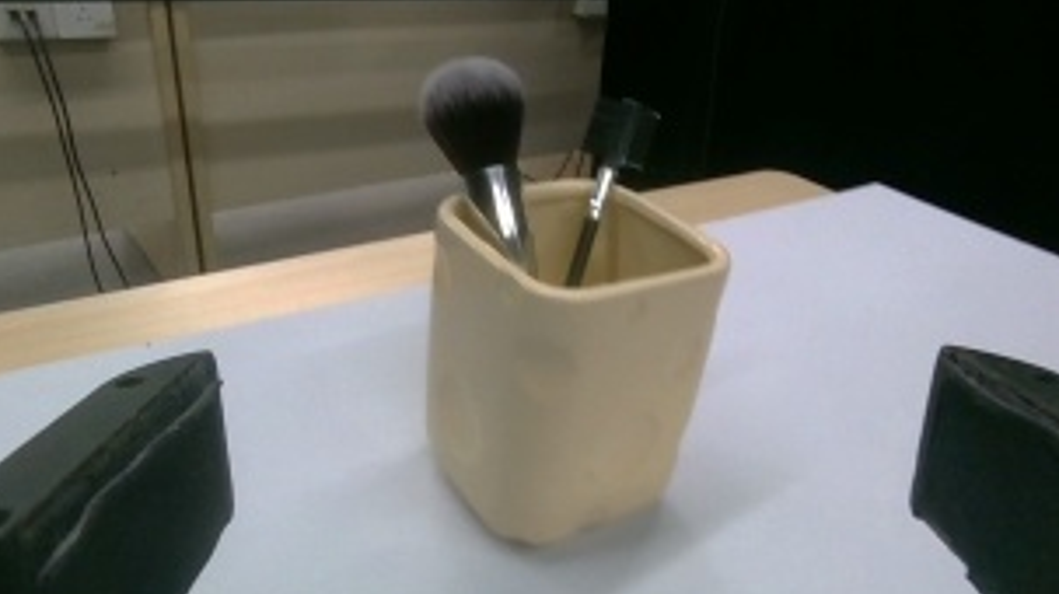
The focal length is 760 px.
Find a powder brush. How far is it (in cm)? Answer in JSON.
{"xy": [480, 124], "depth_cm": 24.5}
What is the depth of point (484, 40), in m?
1.68
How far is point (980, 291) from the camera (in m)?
0.50
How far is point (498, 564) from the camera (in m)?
0.27
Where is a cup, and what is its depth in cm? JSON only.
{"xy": [567, 386], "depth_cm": 23.0}
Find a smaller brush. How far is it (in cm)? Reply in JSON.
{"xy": [620, 141], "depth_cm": 28.6}
